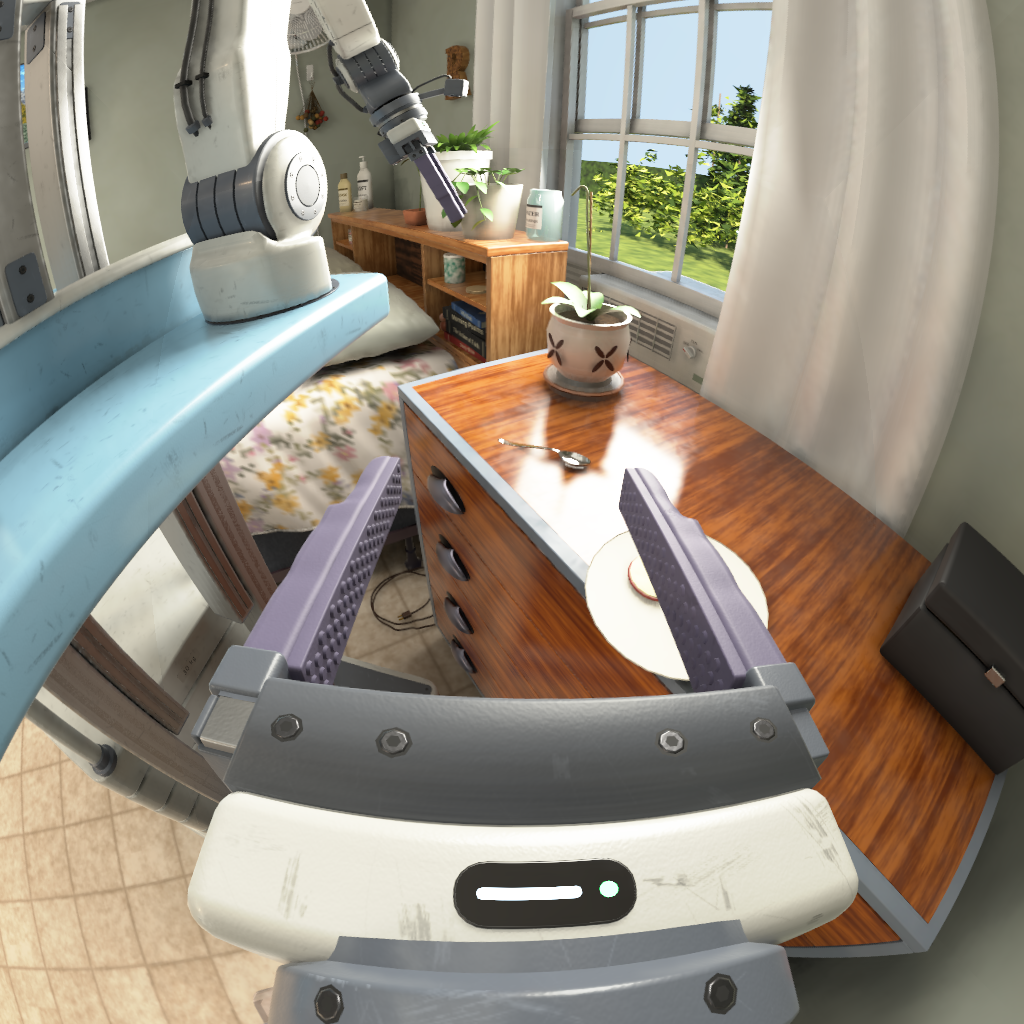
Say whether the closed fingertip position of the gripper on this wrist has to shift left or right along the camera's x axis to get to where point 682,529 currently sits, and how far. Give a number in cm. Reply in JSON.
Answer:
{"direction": "right", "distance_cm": 4.8}

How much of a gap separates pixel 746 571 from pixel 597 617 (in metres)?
0.188

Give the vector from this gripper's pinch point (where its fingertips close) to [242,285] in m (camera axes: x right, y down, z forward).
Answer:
(-0.210, -0.165, 0.120)

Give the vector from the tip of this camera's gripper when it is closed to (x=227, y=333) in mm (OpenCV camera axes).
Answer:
(-220, -127, 126)

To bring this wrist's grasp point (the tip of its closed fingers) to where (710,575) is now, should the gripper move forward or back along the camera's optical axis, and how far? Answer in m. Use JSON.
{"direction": "back", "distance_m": 0.061}

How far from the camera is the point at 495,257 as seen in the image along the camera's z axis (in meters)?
0.847

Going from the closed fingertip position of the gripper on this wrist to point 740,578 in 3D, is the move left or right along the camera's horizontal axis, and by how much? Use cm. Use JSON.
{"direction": "right", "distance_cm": 25.1}

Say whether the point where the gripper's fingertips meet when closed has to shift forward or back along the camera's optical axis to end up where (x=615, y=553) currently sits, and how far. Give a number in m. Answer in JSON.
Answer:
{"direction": "forward", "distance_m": 0.321}

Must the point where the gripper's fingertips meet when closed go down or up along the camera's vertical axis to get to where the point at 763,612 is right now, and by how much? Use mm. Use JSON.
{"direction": "down", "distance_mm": 115}

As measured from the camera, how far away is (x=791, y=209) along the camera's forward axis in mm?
531

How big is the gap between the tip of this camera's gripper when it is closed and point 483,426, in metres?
0.535

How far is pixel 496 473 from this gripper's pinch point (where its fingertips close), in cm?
43.9

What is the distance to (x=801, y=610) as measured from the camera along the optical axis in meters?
0.441

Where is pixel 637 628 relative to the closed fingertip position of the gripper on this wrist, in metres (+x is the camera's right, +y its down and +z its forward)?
(0.120, 0.122, 0.256)

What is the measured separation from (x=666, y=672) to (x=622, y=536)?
0.171 metres

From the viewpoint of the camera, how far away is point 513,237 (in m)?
0.928

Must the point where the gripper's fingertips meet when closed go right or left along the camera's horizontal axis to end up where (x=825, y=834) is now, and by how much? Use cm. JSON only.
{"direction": "right", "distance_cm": 3.9}

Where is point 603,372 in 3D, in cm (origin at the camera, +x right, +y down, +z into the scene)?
(14.9, -22.7, 72.1)

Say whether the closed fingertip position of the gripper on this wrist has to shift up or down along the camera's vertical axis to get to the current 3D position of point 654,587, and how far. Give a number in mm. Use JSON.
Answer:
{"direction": "down", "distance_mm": 33}

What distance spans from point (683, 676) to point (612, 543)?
0.170 m
